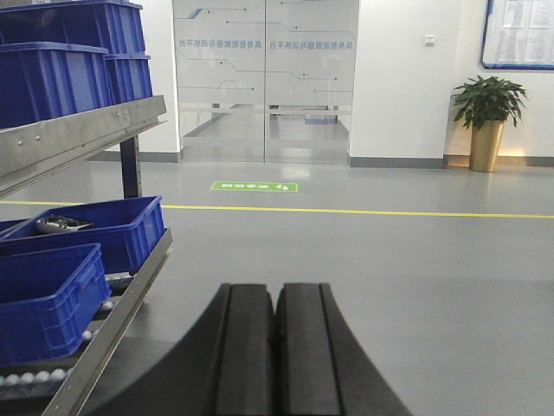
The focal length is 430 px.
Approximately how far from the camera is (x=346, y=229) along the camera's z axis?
2714mm

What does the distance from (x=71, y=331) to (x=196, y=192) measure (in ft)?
8.09

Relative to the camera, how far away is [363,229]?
8.911 ft

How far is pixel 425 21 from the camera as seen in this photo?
4.02 metres

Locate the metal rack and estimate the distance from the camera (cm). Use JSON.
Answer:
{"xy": [96, 130], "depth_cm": 101.5}

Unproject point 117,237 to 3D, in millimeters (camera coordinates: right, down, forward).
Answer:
(-488, 153, 1361)

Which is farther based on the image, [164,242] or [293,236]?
[293,236]

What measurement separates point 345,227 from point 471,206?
1086mm

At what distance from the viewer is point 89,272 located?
1124 mm

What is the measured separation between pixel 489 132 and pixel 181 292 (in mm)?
3537

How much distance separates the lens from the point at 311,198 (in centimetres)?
334.8

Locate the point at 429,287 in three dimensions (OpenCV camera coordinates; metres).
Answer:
(0.750, 0.456, 2.011)

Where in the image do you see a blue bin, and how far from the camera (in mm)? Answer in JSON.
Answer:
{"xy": [122, 229], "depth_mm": 1355}

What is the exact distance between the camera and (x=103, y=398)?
1319 mm

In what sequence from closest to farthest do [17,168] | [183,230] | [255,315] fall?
1. [255,315]
2. [17,168]
3. [183,230]

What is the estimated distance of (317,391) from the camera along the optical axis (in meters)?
0.08

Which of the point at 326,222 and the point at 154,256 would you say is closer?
the point at 154,256

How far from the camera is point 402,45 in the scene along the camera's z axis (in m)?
4.09

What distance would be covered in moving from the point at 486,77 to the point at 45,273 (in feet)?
14.55
